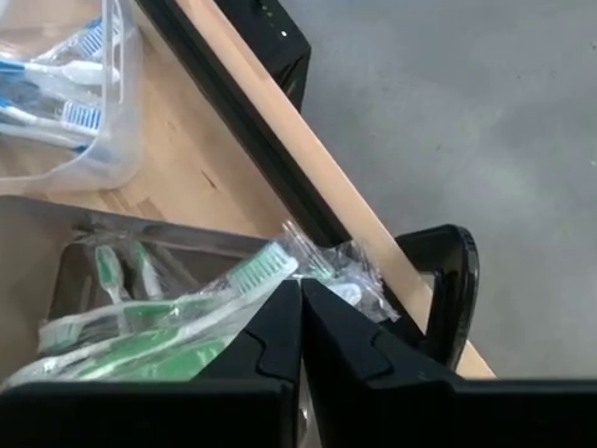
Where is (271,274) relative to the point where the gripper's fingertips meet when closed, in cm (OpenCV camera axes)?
(-1.3, 0.3, 6.0)

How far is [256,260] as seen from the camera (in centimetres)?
17.5

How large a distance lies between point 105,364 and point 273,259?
0.101 meters

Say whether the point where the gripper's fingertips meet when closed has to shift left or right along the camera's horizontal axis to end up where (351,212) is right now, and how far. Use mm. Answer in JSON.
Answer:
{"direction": "right", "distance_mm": 31}

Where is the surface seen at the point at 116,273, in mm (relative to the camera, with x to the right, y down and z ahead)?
(-111, 30, 237)

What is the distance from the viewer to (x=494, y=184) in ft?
3.824

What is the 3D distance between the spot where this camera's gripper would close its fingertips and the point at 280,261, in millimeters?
62

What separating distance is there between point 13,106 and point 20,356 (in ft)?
0.514

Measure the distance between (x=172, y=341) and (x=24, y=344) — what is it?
0.139m

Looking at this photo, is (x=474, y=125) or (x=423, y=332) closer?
(x=423, y=332)

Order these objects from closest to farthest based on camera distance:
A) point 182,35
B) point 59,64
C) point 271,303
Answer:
point 271,303 < point 59,64 < point 182,35

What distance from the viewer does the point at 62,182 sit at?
9.70 inches

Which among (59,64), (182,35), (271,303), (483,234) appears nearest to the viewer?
(271,303)

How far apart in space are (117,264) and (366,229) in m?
0.156

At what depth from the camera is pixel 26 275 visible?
251 millimetres

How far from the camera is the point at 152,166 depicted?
0.878 feet

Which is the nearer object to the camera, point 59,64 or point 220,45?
point 59,64

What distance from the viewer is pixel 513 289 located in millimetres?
1133

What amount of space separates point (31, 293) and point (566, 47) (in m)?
1.480

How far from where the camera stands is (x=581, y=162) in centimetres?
119.3

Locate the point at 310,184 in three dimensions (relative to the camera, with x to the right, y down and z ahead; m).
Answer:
(0.007, -0.024, 0.254)

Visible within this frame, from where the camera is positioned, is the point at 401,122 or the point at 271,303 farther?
the point at 401,122

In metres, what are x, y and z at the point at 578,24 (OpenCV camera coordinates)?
(0.820, -0.587, 1.246)

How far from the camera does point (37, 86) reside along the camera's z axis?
22.7 cm

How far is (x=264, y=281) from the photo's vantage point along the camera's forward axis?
0.557 ft

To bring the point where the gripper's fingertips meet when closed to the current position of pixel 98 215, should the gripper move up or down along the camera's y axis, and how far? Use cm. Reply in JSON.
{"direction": "up", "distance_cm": 2.4}

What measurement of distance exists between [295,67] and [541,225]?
0.863 m
